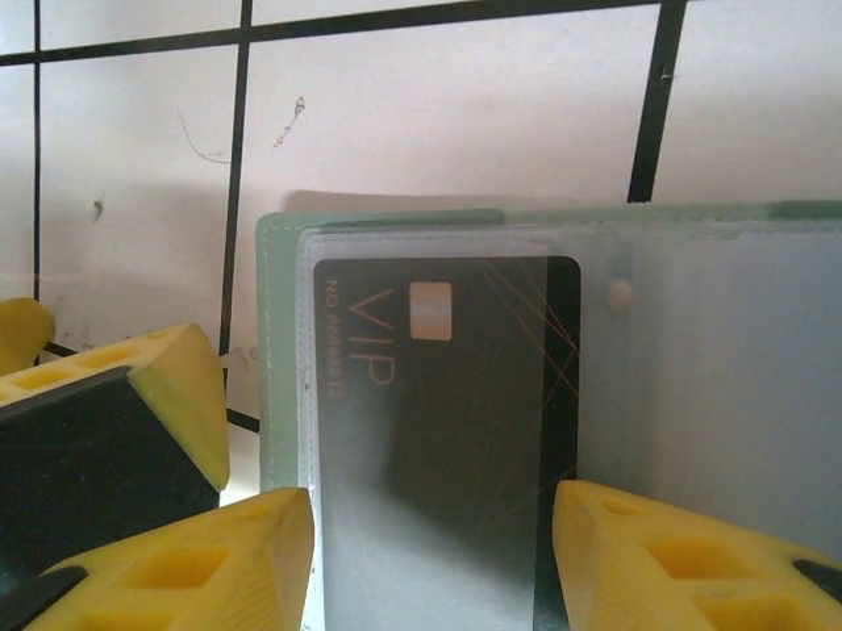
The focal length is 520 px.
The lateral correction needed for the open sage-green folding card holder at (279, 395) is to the left.
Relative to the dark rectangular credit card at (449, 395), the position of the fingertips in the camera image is lower.
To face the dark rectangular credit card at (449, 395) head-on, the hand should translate 0.4 cm to the right and 1.3 cm up.
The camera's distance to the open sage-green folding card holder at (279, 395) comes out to 13.0 cm.
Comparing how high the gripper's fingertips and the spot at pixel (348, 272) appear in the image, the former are lower.
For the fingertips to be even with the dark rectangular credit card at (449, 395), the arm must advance 1.7 cm.
